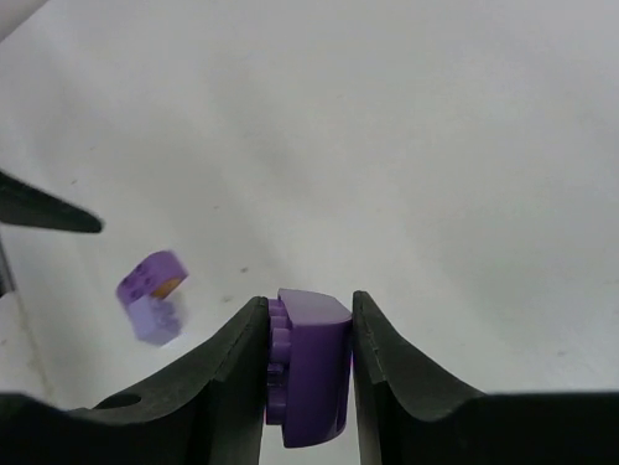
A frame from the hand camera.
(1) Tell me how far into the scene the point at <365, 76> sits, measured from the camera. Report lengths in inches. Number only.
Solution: 16.9
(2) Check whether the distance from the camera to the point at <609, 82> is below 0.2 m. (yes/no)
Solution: No.
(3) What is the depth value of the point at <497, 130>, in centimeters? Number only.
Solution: 36.6
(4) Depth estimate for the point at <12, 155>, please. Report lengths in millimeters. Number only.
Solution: 578
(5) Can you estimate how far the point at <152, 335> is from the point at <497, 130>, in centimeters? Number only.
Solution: 30.8
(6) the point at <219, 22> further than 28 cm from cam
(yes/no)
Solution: Yes.
